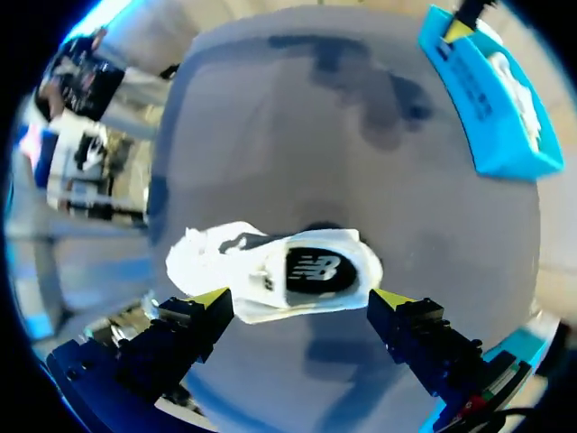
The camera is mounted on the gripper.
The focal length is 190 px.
shallower of pixel (387, 181) and pixel (232, 105) = pixel (387, 181)
depth to pixel (413, 167) (metres) = 0.242
pixel (399, 242) camera range (metres) = 0.242
true distance pixel (399, 242) to pixel (322, 330) (metres) = 0.172
pixel (322, 330) observed depth (metres) = 0.251
